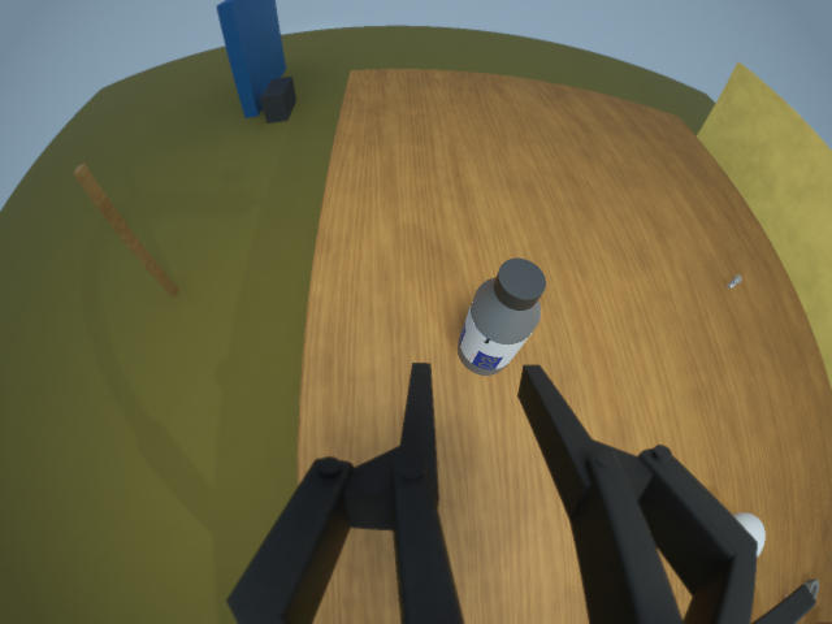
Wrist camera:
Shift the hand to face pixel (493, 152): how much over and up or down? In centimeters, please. 8.3 cm right and 10.9 cm up, roughly.
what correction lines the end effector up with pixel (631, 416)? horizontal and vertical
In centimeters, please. Move 17.6 cm right and 12.5 cm down.
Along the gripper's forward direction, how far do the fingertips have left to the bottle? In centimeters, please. Something like 10.8 cm.
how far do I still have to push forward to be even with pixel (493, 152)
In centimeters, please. Pixel (493, 152) is 39.1 cm ahead.
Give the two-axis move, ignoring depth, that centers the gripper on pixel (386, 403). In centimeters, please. About 4.2 cm left and 10.5 cm down.
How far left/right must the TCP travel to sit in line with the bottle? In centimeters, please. 3.4 cm right, more or less.
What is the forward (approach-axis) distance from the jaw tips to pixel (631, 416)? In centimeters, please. Close to 13.0 cm.
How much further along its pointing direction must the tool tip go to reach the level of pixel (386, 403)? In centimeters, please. That'd be 13.8 cm.
